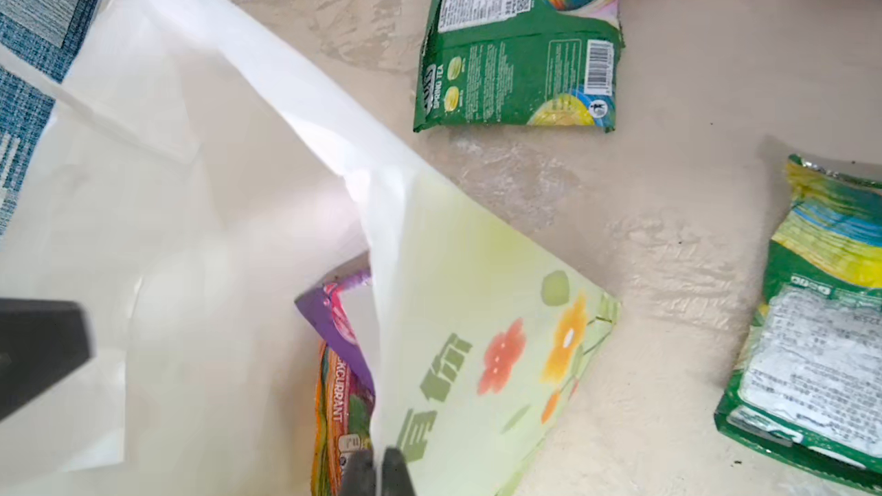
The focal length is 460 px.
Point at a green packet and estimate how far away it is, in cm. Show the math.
Location: (521, 42)
Edges: (423, 43), (622, 43)
Size in pixels = 622 - 423 = 199 px
Physical size ≈ 14.6 cm
Depth = focal length * physical size / size in pixels = 460 * 14.6 / 199 = 33.7 cm
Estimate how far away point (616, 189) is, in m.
0.318
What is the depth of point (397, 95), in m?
0.411
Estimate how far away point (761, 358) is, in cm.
24.5
